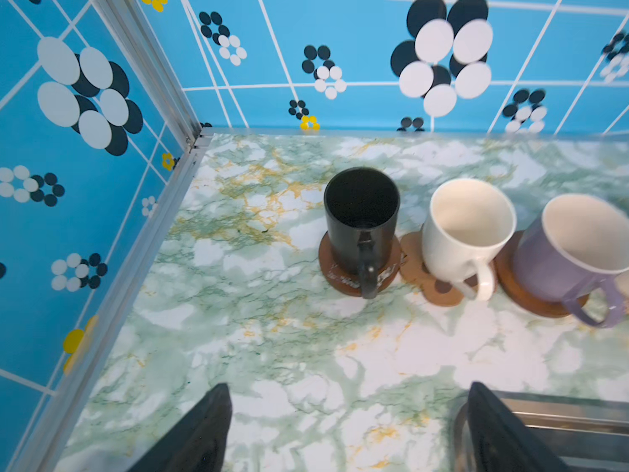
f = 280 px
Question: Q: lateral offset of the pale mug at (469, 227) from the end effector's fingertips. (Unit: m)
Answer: 0.152 meters to the right.

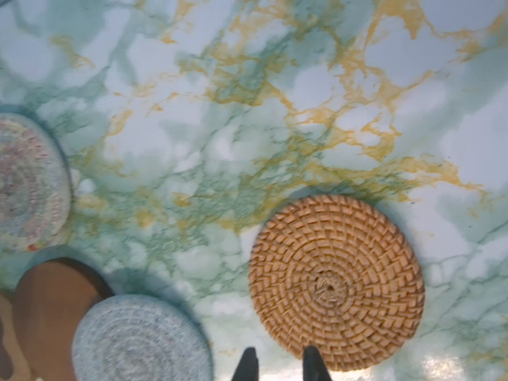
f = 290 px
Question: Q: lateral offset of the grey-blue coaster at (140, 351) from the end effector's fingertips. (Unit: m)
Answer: 0.097 meters to the left.

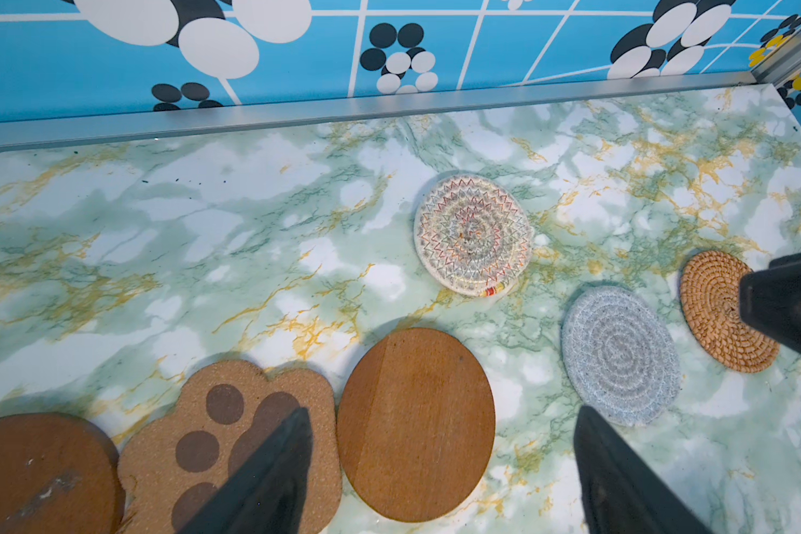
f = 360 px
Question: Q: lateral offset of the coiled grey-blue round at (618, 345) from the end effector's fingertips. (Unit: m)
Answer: 0.154 meters to the right.

